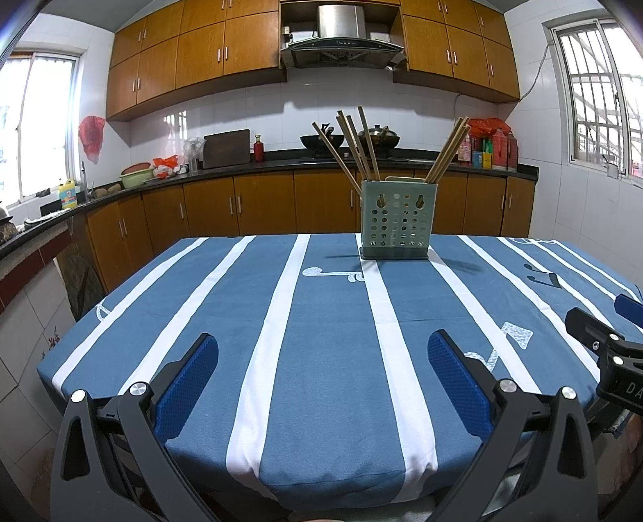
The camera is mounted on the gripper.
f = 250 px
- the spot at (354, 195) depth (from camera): 5.0 ft
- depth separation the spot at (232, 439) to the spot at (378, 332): 0.4 ft
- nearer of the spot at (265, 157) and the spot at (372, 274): the spot at (372, 274)
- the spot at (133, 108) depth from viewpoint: 4.6 ft
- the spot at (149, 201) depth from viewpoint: 4.9 ft
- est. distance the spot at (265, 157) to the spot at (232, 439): 6.9 ft
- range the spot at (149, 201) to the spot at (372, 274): 5.8 ft
